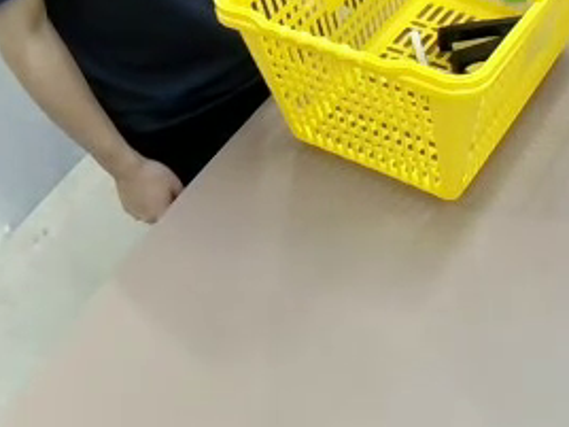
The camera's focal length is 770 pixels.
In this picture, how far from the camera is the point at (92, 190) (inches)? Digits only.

80.8

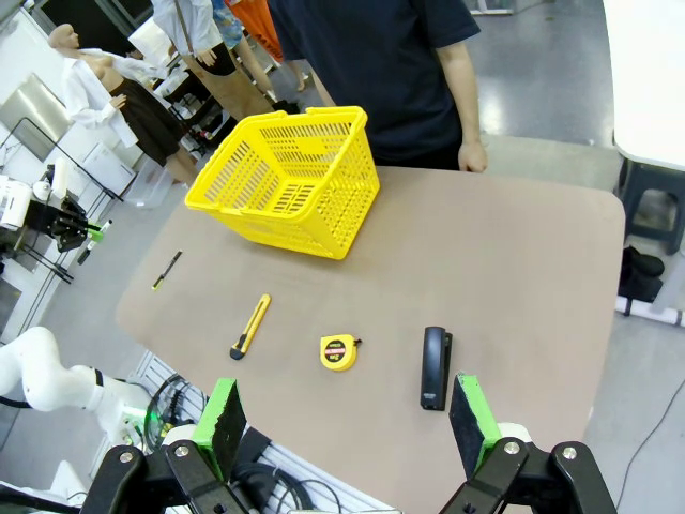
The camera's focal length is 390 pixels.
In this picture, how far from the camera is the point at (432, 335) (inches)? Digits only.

20.7

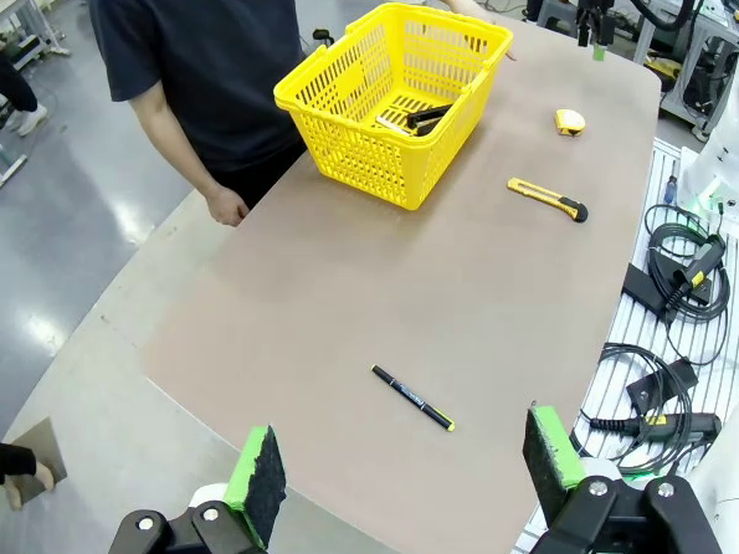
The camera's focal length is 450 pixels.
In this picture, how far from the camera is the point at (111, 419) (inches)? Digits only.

57.0

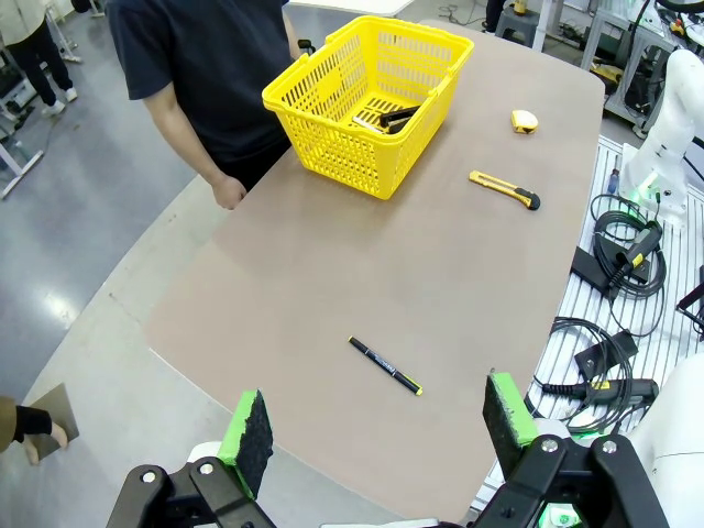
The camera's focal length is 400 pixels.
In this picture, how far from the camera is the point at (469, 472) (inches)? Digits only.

19.1

